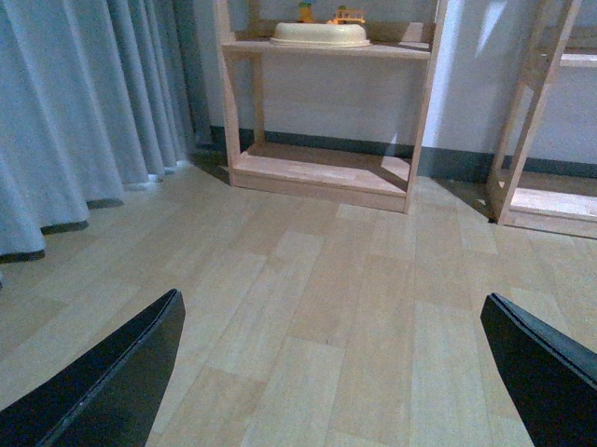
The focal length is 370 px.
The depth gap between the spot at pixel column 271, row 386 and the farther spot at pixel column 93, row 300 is 17 cm.
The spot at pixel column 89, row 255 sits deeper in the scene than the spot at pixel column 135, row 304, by 14 cm.
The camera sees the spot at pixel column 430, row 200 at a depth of 126 cm.
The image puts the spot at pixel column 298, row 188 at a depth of 125 cm.
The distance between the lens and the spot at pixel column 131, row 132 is 116 cm.
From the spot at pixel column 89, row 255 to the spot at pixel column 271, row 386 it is 61 cm.
